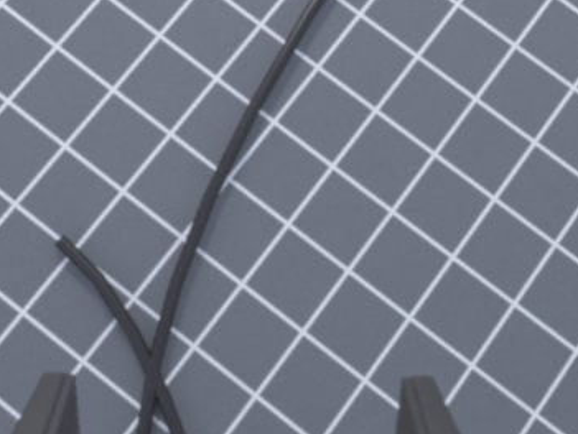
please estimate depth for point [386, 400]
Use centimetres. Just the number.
24.8

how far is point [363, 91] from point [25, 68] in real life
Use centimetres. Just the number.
11.1

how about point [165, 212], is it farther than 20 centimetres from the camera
Yes

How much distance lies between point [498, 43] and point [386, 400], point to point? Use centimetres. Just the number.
12.3

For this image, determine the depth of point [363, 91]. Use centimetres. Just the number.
26.0

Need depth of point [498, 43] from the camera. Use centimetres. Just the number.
26.7

